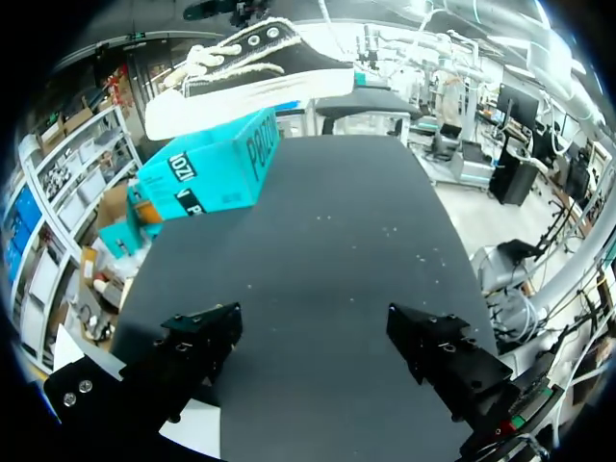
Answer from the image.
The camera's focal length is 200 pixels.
Q: Could you estimate how far the shoe near (252, 76) is from the camera?
A: Around 14.2 cm
Q: distance camera the spot at pixel (382, 346)
A: Around 21.7 cm
Q: The shoebox near (208, 167) and the spot at pixel (333, 302): which is further from the camera?
A: The shoebox near (208, 167)
Q: Looking at this photo, would you say the spot at pixel (159, 262) is nearer to the camera than the spot at pixel (306, 118)? True or false?
A: True
Q: Of the two, the spot at pixel (209, 91) and the spot at pixel (359, 153), which is closest to the camera?
A: The spot at pixel (209, 91)
Q: Tell me the distance from the camera to the spot at pixel (329, 171).
A: Around 49.2 cm
